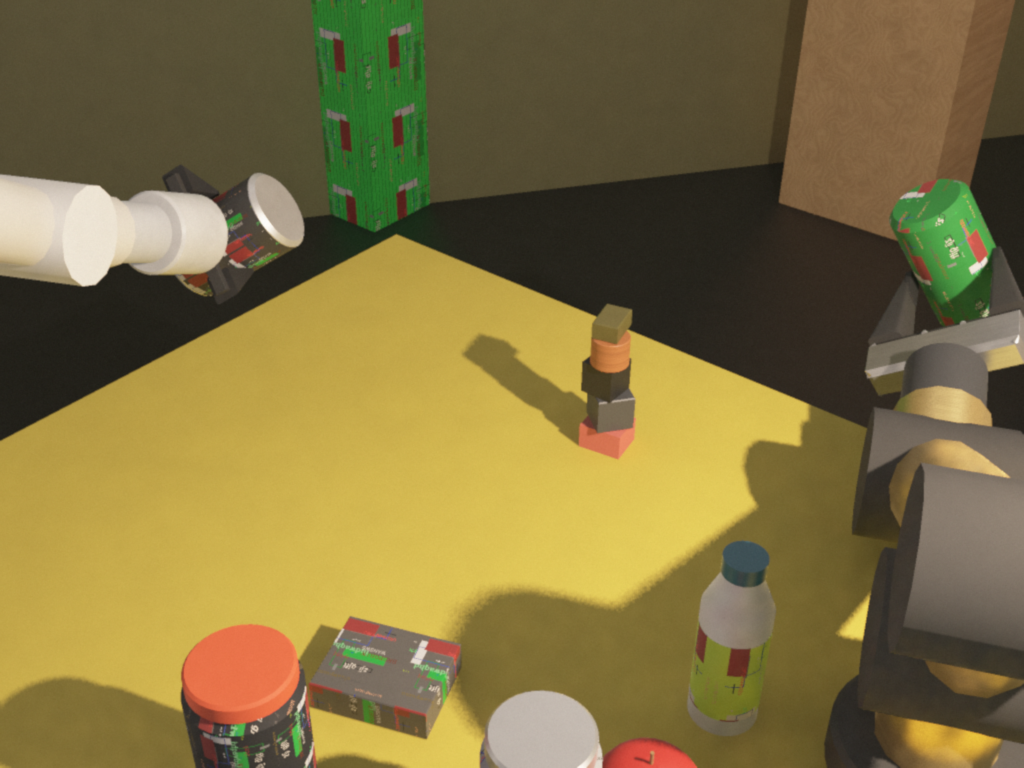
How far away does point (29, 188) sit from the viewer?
82.8cm

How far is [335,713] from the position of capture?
851 mm

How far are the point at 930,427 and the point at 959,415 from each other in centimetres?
3.8

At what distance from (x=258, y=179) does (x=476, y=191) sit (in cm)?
229.0

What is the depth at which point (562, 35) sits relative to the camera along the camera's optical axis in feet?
10.32

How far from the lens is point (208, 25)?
289.0 centimetres

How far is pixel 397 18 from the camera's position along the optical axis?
2.94m

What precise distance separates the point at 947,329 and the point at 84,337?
85.37 inches

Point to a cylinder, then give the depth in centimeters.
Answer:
[610,354], 103.5 centimeters

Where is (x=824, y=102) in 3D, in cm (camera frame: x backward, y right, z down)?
(-309.8, 80.5, -72.5)

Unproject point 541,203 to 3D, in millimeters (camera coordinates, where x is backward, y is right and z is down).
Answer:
(-3314, 81, -497)

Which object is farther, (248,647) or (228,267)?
(228,267)

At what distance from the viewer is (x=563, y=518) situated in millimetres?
1025

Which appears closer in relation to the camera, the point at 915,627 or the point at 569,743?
the point at 915,627

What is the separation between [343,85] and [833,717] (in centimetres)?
245.9

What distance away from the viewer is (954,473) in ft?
2.06

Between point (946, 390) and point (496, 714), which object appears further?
point (946, 390)

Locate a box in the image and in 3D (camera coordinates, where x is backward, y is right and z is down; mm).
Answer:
(386,676), at (-847, -88, 206)

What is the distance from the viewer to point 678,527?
1.02m
